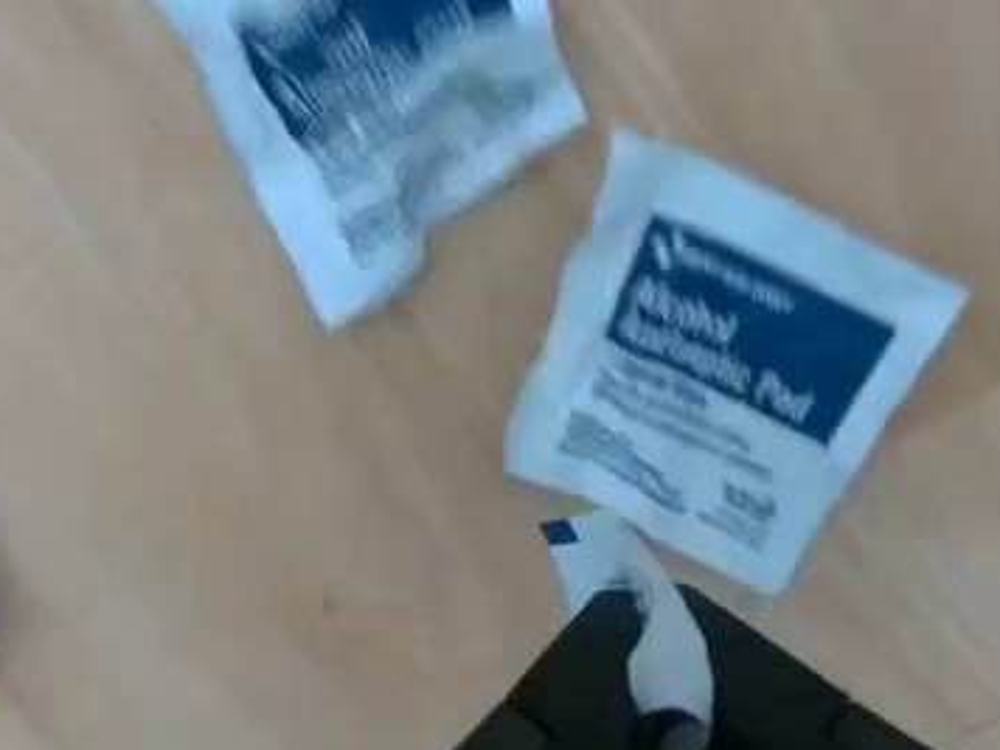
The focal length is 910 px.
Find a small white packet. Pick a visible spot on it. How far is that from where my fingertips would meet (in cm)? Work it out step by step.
Where the fingertips would meet: pixel (639, 621), depth ≈ 10.9 cm
Small white packet: pixel (751, 332), depth ≈ 12.1 cm
Ahead = object depth − fingertip depth = 12.1 − 10.9 = 1.2 cm
Right of the fingertips ≈ 1.6 cm
Down from the fingertips ≈ -3.6 cm
Total distance = √(ahead² + right² + down²) = √(1.2² + 1.6² + (-3.6)²) = 4.1 cm
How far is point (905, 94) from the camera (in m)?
0.111
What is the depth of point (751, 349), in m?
0.121
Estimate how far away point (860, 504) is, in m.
0.126
